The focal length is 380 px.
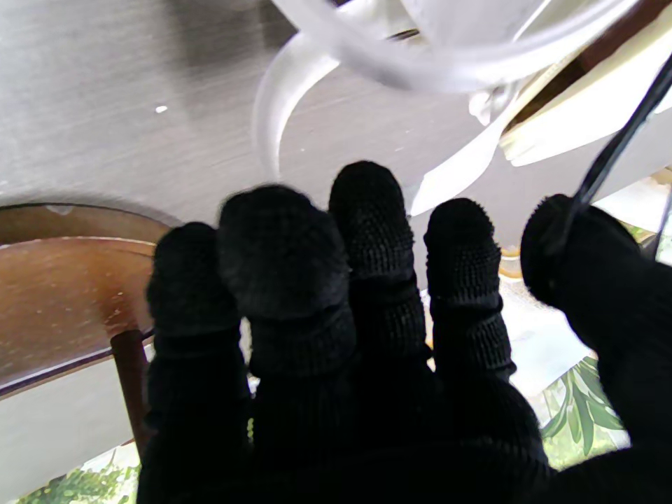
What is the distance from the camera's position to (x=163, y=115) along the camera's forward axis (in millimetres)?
135

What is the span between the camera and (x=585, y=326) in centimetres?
6.7

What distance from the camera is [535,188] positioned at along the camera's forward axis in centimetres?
37.5

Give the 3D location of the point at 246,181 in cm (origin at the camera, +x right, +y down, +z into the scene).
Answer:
(-4.1, -3.3, 18.3)

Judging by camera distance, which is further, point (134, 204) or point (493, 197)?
point (493, 197)

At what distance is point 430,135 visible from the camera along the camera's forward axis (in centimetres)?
21.6

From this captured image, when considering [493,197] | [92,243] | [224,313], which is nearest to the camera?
[224,313]

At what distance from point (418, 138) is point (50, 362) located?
231 mm

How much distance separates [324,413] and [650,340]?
5.7cm

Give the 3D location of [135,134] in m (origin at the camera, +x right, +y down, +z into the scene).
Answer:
(-0.068, -0.040, 0.137)

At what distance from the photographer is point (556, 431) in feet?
1.889

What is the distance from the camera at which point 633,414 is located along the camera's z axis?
2.21 inches

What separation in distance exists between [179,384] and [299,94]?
112 millimetres

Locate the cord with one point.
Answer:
[610, 153]

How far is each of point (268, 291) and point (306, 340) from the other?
1.3cm

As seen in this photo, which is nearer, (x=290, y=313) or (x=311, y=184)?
(x=290, y=313)

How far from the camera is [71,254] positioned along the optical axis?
0.154m

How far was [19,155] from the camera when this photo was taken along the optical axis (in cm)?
12.6
